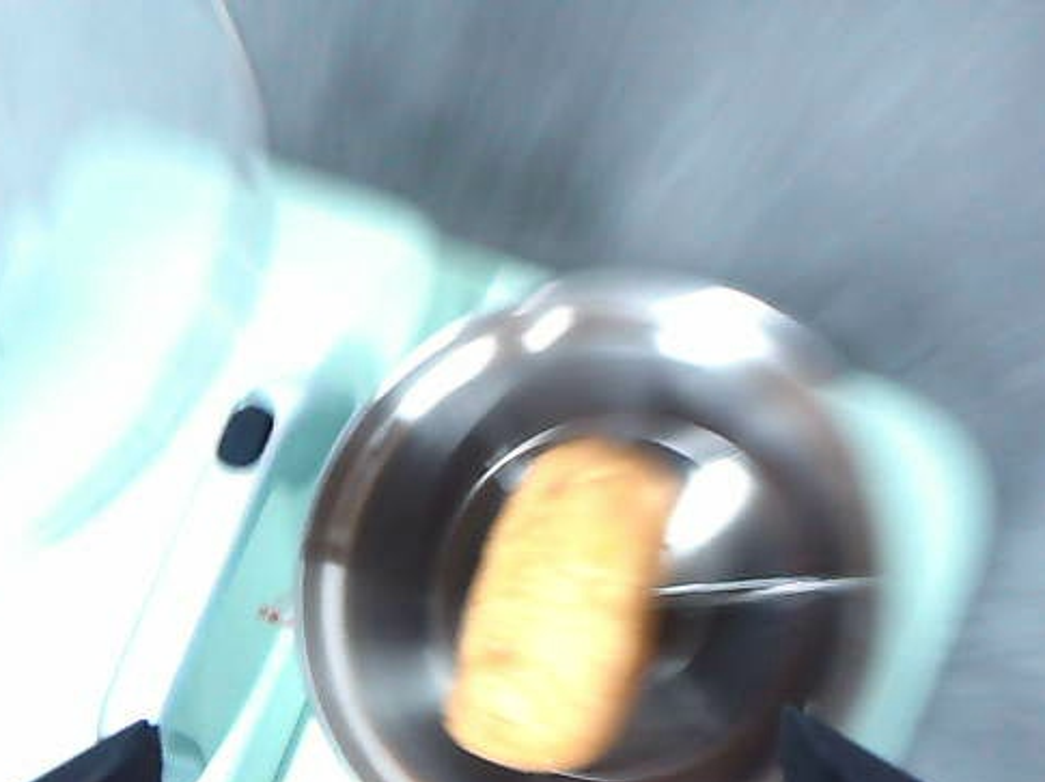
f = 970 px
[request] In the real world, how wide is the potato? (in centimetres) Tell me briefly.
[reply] 5.2 cm
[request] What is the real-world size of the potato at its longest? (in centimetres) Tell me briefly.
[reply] Estimated 9.0 cm.
